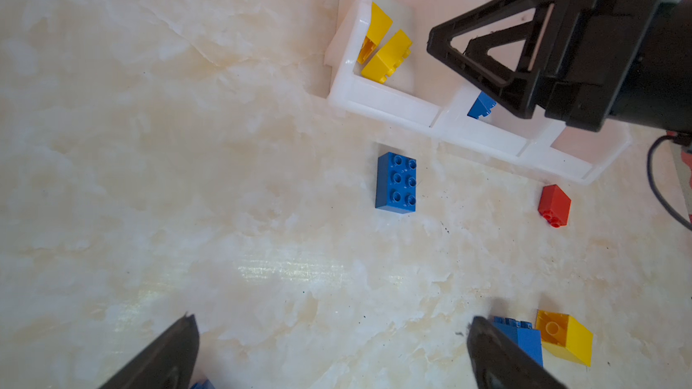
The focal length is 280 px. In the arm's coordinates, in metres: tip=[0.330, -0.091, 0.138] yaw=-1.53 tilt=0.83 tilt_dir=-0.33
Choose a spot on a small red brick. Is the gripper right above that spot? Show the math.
Small red brick: at (554, 205)
Where the gripper would land: (264, 292)
Error right in the image ≈ 0.349 m
Error up in the image ≈ 0.082 m
Image right, in the arm's axes = (cos(yaw), sin(yaw)) = (cos(-1.53), sin(-1.53)) = (0.041, -0.999)
Image up, in the arm's axes = (-sin(yaw), cos(yaw)) = (0.999, 0.041)
Move = error right · image right + error up · image up = 0.349 · (0.041, -0.999) + 0.082 · (0.999, 0.041) = (0.096, -0.345) m
Goal = tip + move = (0.330, -0.091) + (0.096, -0.345) = (0.426, -0.436) m
Distance to move = √(0.096² + (-0.345)²) = 0.358 m
Lined up (within 0.02 m)? 0.358 ≥ 0.02, so no
